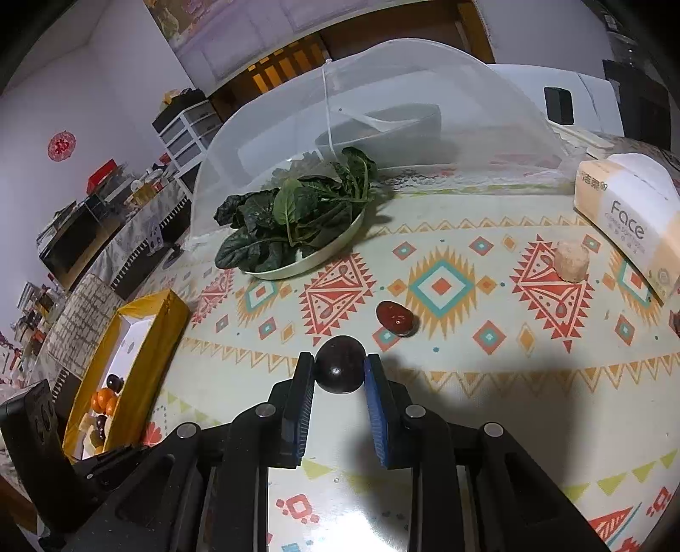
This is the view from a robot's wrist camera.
Taking depth into account, the round dark plum at pixel (340, 363) and the spot at pixel (508, 179) are 26.0 cm apart.
Of the spot at pixel (357, 305) and the round dark plum at pixel (340, 363), the lower depth value goes to the round dark plum at pixel (340, 363).
Measured from the camera, the spot at pixel (371, 283) is 22.0 cm away.
The distance separating the spot at pixel (354, 463) and the patterned worktop at pixel (468, 391) is roughly 7.9 cm.
The camera is separated from the patterned worktop at pixel (468, 391) by 13.1 cm.
In the real scene, the spot at pixel (212, 350) and the spot at pixel (371, 283) are separated by 17.5 cm, point to point.
Measured from the camera, the spot at pixel (212, 350) is 24.7 cm away.
